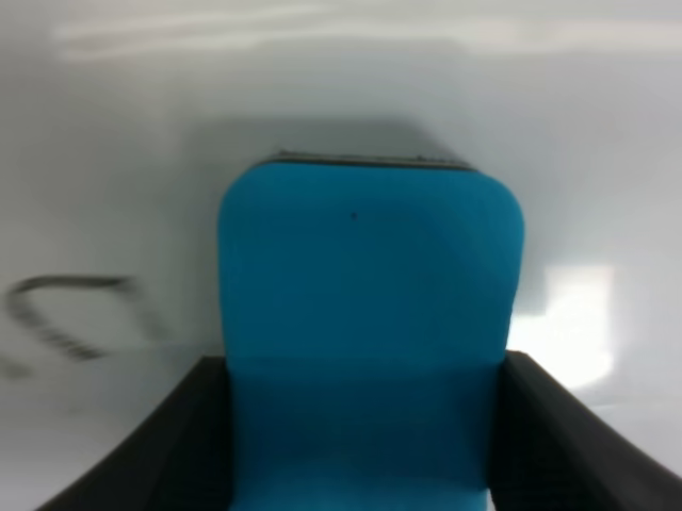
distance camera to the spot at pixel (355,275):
11.1 cm
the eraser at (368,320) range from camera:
11.3 cm
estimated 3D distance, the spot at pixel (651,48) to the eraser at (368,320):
7.3 cm
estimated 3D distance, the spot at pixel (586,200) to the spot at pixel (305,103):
5.8 cm
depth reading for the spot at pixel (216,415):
11.4 cm
